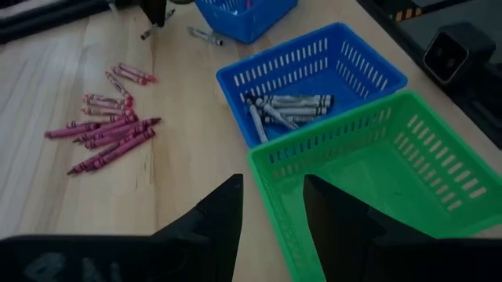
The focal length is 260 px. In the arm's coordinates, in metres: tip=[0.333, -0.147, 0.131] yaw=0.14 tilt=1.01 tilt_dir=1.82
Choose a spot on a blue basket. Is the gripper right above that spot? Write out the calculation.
Blue basket: pixel (325, 63)
Going straight down, the gripper lands at: (287, 240)
Gap right in the image ≈ 0.060 m
Gap up in the image ≈ 0.214 m
Image right, in the arm's axes = (cos(yaw), sin(yaw)) = (cos(0.14), sin(0.14)) = (0.990, 0.140)
Image up, in the arm's axes = (-sin(yaw), cos(yaw)) = (-0.140, 0.990)
Move = gap right * image right + gap up * image up = 0.060 * (0.990, 0.140) + 0.214 * (-0.140, 0.990) = (0.029, 0.220) m
Target = tip + move = (0.333, -0.147) + (0.029, 0.220) = (0.362, 0.073) m
Length of the move = sqrt(0.029^2 + 0.220^2) = 0.222 m
Lined up (within 0.02 m)? 0.222 >= 0.02, so no
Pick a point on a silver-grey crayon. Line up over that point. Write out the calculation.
Silver-grey crayon: pixel (198, 34)
Going straight down, the gripper lands at: (287, 240)
Gap right in the image ≈ -0.120 m
Gap up in the image ≈ 0.340 m
Image right, in the arm's axes = (cos(yaw), sin(yaw)) = (cos(0.14), sin(0.14)) = (0.990, 0.140)
Image up, in the arm's axes = (-sin(yaw), cos(yaw)) = (-0.140, 0.990)
Move = gap right * image right + gap up * image up = -0.120 * (0.990, 0.140) + 0.340 * (-0.140, 0.990) = (-0.166, 0.320) m
Target = tip + move = (0.333, -0.147) + (-0.166, 0.320) = (0.167, 0.173) m
Length of the move = sqrt((-0.166)^2 + 0.320^2) = 0.360 m
Lined up before moving (within 0.02 m)? 0.360 >= 0.02, so no
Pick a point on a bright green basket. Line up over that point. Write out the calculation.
Bright green basket: pixel (386, 151)
Going straight down, the gripper lands at: (287, 240)
Gap right in the image ≈ 0.100 m
Gap up in the image ≈ 0.092 m
Image right, in the arm's axes = (cos(yaw), sin(yaw)) = (cos(0.14), sin(0.14)) = (0.990, 0.140)
Image up, in the arm's axes = (-sin(yaw), cos(yaw)) = (-0.140, 0.990)
Move = gap right * image right + gap up * image up = 0.100 * (0.990, 0.140) + 0.092 * (-0.140, 0.990) = (0.086, 0.105) m
Target = tip + move = (0.333, -0.147) + (0.086, 0.105) = (0.419, -0.042) m
Length of the move = sqrt(0.086^2 + 0.105^2) = 0.136 m
Lined up before moving (within 0.02 m)? 0.136 >= 0.02, so no
